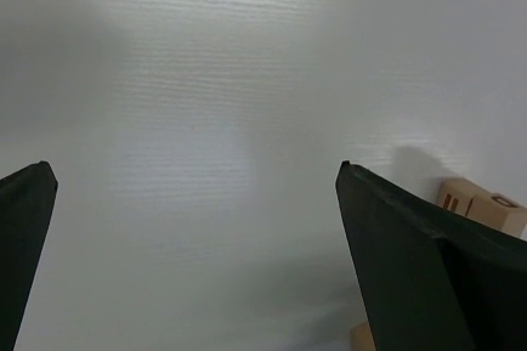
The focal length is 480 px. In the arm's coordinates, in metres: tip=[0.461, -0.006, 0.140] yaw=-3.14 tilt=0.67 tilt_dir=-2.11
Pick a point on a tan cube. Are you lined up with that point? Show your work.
Tan cube: pixel (494, 210)
Going straight down, the gripper lands at: (114, 82)
Gap right in the picture ≈ 0.276 m
Gap up in the picture ≈ -0.119 m
Picture right, in the arm's axes = (cos(yaw), sin(yaw)) = (cos(-3.14), sin(-3.14)) = (-1.000, -0.002)
Picture up, in the arm's axes = (-sin(yaw), cos(yaw)) = (0.002, -1.000)
Move = gap right × picture right + gap up × picture up = 0.276 × (-1.000, -0.002) + (-0.119) × (0.002, -1.000) = (-0.276, 0.118) m
Goal = tip + move = (0.461, -0.006) + (-0.276, 0.118) = (0.185, 0.112) m
Distance to move = √((-0.276)² + 0.118²) = 0.300 m
Lined up (within 0.02 m)? 0.300 ≥ 0.02, so no
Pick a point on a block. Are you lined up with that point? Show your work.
Block: pixel (362, 343)
Going straight down, the gripper lands at: (114, 82)
Gap right in the picture ≈ 0.204 m
Gap up in the picture ≈ -0.260 m
Picture right, in the arm's axes = (cos(yaw), sin(yaw)) = (cos(-3.14), sin(-3.14)) = (-1.000, -0.002)
Picture up, in the arm's axes = (-sin(yaw), cos(yaw)) = (0.002, -1.000)
Move = gap right × picture right + gap up × picture up = 0.204 × (-1.000, -0.002) + (-0.260) × (0.002, -1.000) = (-0.205, 0.260) m
Goal = tip + move = (0.461, -0.006) + (-0.205, 0.260) = (0.256, 0.254) m
Distance to move = √((-0.205)² + 0.260²) = 0.331 m
Lined up (within 0.02 m)? 0.331 ≥ 0.02, so no
